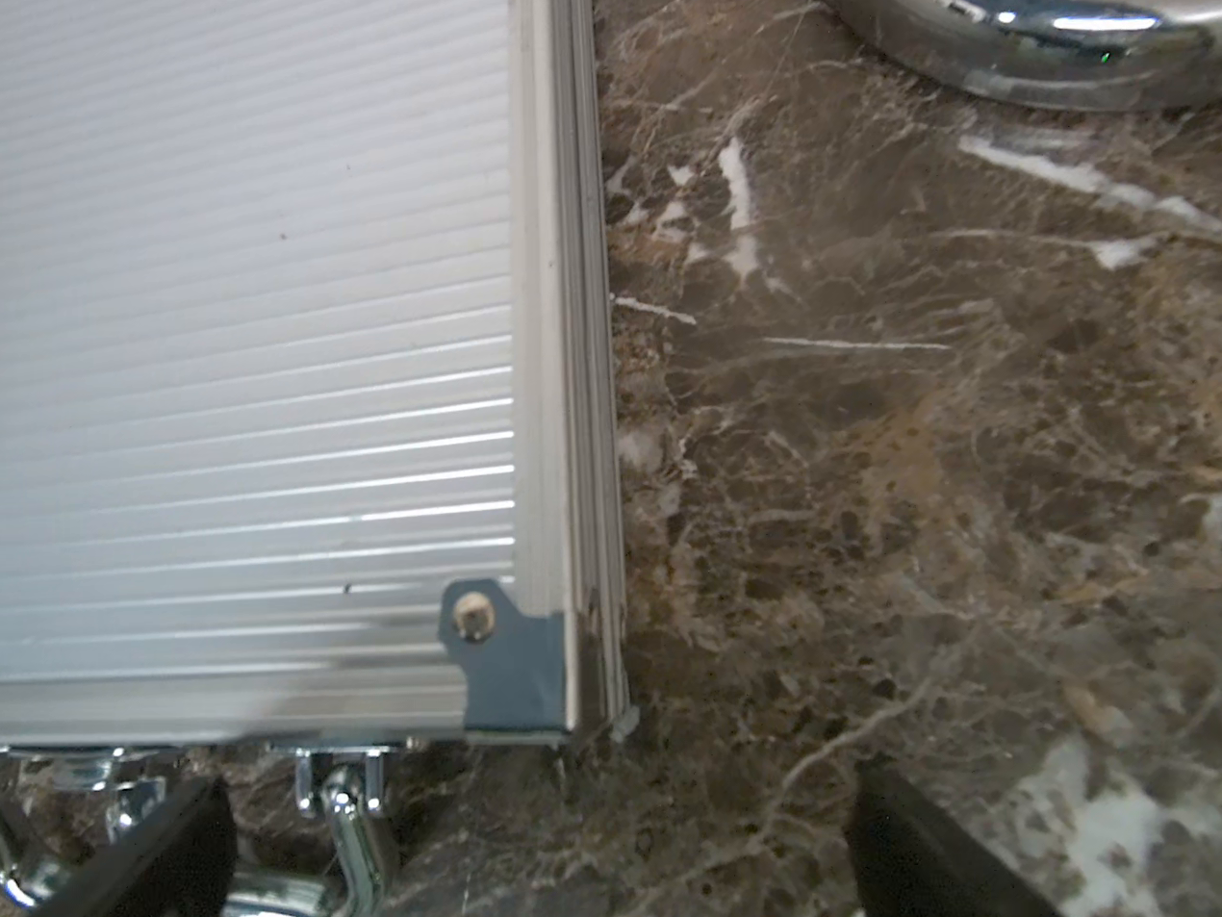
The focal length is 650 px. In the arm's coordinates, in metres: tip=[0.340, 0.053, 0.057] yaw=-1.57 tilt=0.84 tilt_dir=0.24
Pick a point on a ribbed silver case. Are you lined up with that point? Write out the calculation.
Ribbed silver case: pixel (156, 383)
Spot straight below the gripper: (600, 772)
Gap right in the picture ≈ -0.069 m
Gap up in the picture ≈ 0.064 m
Picture right, in the arm's axes = (cos(yaw), sin(yaw)) = (cos(-1.57), sin(-1.57)) = (0.001, -1.000)
Picture up, in the arm's axes = (-sin(yaw), cos(yaw)) = (1.000, 0.001)
Move = gap right * picture right + gap up * picture up = -0.069 * (0.001, -1.000) + 0.064 * (1.000, 0.001) = (0.064, 0.069) m
Goal = tip + move = (0.340, 0.053) + (0.064, 0.069) = (0.404, 0.122) m
Distance to move = sqrt(0.064^2 + 0.069^2) = 0.094 m
Lined up (within 0.02 m)? 0.094 >= 0.02, so no
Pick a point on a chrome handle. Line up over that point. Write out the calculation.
Chrome handle: pixel (278, 900)
Spot straight below the gripper: (600, 772)
Gap right in the picture ≈ -0.074 m
Gap up in the picture ≈ -0.027 m
Picture right, in the arm's axes = (cos(yaw), sin(yaw)) = (cos(-1.57), sin(-1.57)) = (0.001, -1.000)
Picture up, in the arm's axes = (-sin(yaw), cos(yaw)) = (1.000, 0.001)
Move = gap right * picture right + gap up * picture up = -0.074 * (0.001, -1.000) + (-0.027) * (1.000, 0.001) = (-0.027, 0.074) m
Goal = tip + move = (0.340, 0.053) + (-0.027, 0.074) = (0.313, 0.127) m
Distance to move = sqrt((-0.027)^2 + 0.074^2) = 0.079 m
Already lined up (within 0.02 m)? 0.079 >= 0.02, so no
